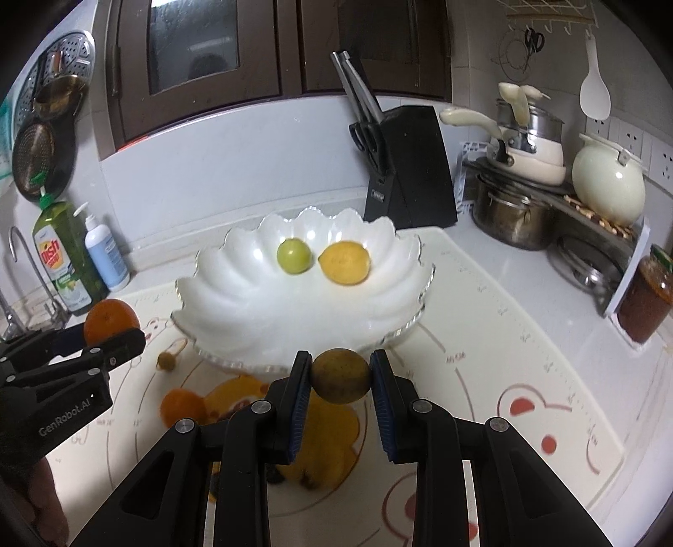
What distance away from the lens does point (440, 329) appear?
280 mm

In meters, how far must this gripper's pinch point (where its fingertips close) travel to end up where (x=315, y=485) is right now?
0.096

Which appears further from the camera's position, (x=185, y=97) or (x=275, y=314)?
(x=185, y=97)

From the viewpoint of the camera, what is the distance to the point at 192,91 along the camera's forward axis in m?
0.327

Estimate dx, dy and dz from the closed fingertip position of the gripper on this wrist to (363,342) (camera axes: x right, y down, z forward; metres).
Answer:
(0.022, 0.017, 0.127)

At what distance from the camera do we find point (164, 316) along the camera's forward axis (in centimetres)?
31.8

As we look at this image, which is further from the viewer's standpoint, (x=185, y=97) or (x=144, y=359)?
(x=185, y=97)

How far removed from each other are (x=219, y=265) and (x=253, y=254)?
2.28 inches

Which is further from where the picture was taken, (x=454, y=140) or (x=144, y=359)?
(x=454, y=140)

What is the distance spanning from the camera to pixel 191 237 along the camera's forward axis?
1.425ft

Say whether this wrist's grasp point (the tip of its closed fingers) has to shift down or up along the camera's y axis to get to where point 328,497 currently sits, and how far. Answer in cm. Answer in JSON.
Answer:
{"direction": "down", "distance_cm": 12.3}

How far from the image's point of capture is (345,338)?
0.268 m

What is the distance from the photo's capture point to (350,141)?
1.418 feet

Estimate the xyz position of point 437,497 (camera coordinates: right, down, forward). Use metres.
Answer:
(0.022, 0.046, 0.041)

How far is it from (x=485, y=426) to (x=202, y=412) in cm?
22.2

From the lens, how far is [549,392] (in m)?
0.192

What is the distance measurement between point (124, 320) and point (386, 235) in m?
0.309

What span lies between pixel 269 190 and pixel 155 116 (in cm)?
30.5

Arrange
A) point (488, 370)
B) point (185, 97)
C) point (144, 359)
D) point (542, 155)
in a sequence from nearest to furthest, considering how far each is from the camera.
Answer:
1. point (488, 370)
2. point (144, 359)
3. point (542, 155)
4. point (185, 97)

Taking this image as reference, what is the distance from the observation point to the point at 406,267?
0.299 m

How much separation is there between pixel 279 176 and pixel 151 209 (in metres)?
0.262

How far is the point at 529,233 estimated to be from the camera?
1.251ft

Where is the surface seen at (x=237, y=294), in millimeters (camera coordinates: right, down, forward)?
(-138, 6, 328)

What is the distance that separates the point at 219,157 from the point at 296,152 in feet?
0.458

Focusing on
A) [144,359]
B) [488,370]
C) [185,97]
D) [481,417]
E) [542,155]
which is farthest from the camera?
[185,97]

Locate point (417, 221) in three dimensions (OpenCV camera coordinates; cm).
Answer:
(13.7, -12.1, 44.0)

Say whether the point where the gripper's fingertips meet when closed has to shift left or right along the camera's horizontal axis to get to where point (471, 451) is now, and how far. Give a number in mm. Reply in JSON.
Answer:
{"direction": "right", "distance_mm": 39}
